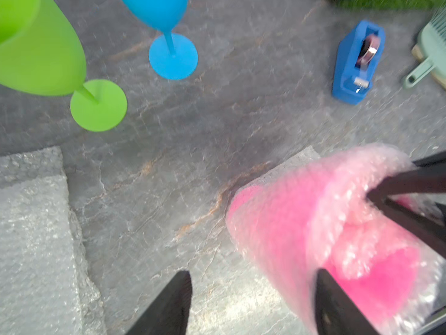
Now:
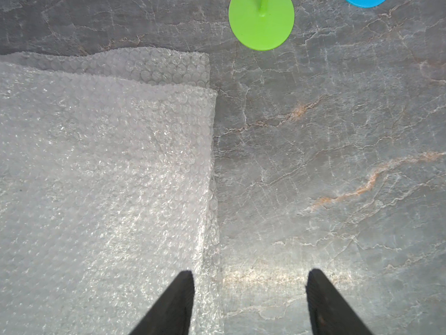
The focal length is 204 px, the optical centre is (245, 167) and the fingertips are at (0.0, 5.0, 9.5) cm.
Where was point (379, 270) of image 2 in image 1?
[244, 267]
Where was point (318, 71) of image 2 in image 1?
[155, 133]
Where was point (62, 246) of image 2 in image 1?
out of view
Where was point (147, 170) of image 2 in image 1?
[15, 258]
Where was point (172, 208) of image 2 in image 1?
[46, 283]
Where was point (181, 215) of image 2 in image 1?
[55, 286]
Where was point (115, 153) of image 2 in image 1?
out of view
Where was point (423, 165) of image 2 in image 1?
[254, 175]
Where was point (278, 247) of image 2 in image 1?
[155, 280]
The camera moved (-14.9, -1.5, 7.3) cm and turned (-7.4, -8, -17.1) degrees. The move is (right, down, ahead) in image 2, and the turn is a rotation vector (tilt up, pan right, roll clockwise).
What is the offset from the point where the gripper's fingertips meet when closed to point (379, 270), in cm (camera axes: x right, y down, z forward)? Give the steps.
Same point in image 1: (244, 267)
Lens distortion: small
With the camera's turn undone = (244, 267) rotated by (7.4, 8, 17.1) degrees = (247, 236)
Disparity in x = 247 − 379 = -132 px
Pixels from centre = 247 − 245 = 2 px
Depth = (focal length × move right − pixels from centre × move ahead) ÷ disparity = (204 × (-14.9) − 2 × 7.3) ÷ (-132) = (-3039.6 − 14.6) ÷ (-132) = -3054.2 ÷ (-132) = 23.1 cm
Right of the camera ≈ 15.3 cm
Down from the camera ≈ 11.0 cm
From the fingertips = (right, down, depth) − fingertips = (15.3, 11.0, 23.1) − (0.0, 5.0, 9.5) = (15.3, 6.0, 13.6) cm
Would the fingertips close on that exact spot? no
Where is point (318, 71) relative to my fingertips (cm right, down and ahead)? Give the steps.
Same point in image 1: (155, 133)
Lens distortion: small
With the camera's turn undone = (155, 133) rotated by (7.4, 8, 17.1) degrees = (202, 87)
Disparity in x = 202 − 318 = -116 px
Pixels from centre = 202 − 245 = -43 px
Depth = (focal length × move right − pixels from centre × move ahead) ÷ disparity = (204 × (-14.9) − (-43) × 7.3) ÷ (-116) = (-3039.6 − (-313.9)) ÷ (-116) = -2725.7 ÷ (-116) = 23.5 cm
Right of the camera ≈ 8.4 cm
Down from the camera ≈ -10.3 cm
From the fingertips = (right, down, depth) − fingertips = (8.4, -10.3, 23.5) − (0.0, 5.0, 9.5) = (8.4, -15.3, 14.0) cm
Would the fingertips close on that exact spot? no
